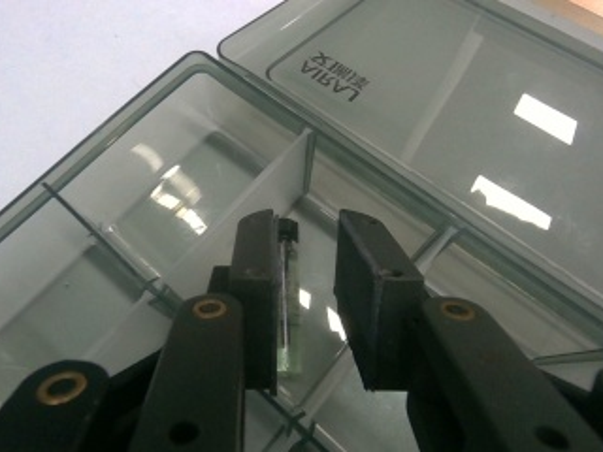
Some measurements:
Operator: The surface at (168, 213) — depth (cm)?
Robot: About 15.1 cm.
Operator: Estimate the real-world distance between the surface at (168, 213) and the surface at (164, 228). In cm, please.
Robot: About 0.6 cm.
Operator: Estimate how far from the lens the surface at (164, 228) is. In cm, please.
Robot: About 14.9 cm.
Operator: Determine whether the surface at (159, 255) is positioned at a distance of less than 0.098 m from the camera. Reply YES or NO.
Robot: NO.
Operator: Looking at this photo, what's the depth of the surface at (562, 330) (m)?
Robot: About 0.141 m.
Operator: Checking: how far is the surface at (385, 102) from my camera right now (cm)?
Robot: About 17.3 cm.
